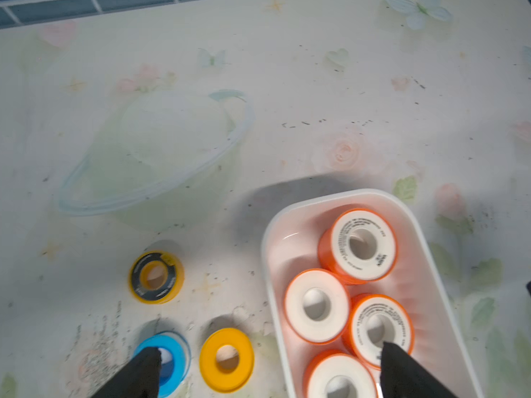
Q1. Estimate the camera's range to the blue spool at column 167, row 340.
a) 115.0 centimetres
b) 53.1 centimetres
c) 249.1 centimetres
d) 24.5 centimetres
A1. d

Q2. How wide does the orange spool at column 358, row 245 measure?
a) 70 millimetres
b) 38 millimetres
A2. a

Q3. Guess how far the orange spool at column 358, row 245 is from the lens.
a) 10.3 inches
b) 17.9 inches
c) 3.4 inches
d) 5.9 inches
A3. a

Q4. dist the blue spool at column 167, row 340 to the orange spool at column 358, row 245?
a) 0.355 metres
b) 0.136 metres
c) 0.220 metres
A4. c

